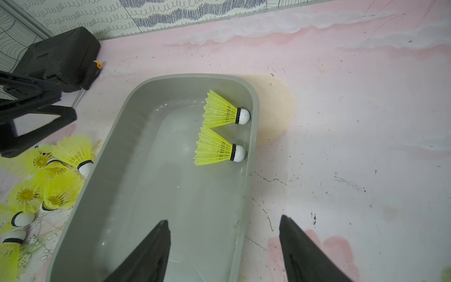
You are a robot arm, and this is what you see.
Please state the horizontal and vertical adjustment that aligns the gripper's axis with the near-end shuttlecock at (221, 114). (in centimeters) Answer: left by 0.5, up by 0.3
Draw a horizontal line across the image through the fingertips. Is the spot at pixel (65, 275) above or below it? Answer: below
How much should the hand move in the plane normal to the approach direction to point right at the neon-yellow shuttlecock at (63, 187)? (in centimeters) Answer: left by 32.6, down by 13.8
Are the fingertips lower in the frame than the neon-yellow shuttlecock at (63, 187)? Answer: yes
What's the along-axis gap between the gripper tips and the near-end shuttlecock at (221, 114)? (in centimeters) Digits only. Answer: 19.1
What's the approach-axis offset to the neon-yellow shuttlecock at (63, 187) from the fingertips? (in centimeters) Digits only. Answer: 17.7
